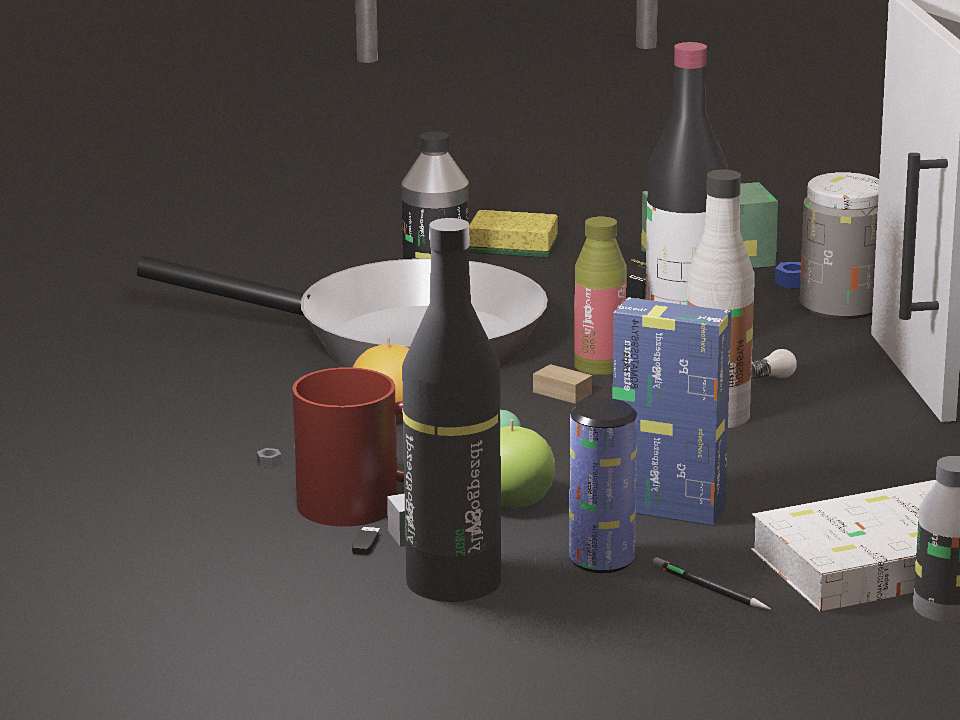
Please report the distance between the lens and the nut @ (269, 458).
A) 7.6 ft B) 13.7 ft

A

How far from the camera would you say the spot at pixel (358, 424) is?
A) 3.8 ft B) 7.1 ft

B

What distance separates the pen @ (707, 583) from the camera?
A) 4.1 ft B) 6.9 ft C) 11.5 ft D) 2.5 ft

B

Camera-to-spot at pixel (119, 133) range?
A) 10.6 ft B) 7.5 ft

A

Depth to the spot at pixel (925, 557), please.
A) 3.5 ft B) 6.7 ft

B

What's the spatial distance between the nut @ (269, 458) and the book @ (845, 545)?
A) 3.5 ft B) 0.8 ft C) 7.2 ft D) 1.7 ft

D

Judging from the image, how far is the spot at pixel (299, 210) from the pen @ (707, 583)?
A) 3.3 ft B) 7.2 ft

A

